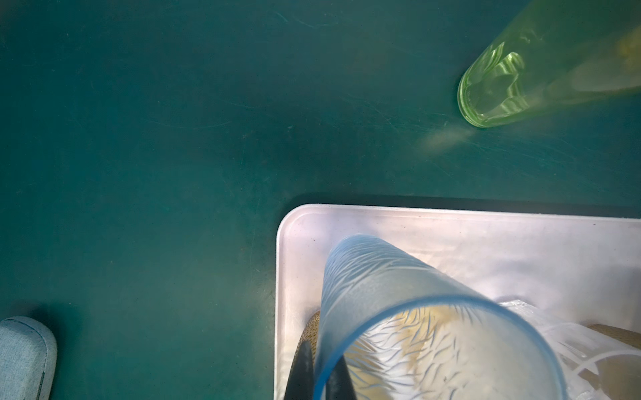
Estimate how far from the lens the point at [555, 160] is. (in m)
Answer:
0.221 metres
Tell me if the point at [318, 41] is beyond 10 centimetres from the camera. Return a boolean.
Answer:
True
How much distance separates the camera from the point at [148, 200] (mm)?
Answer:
229 millimetres
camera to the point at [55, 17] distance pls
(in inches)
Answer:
8.2 inches
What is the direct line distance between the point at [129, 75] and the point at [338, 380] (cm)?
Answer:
29.6 centimetres
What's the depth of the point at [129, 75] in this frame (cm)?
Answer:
21.5 centimetres
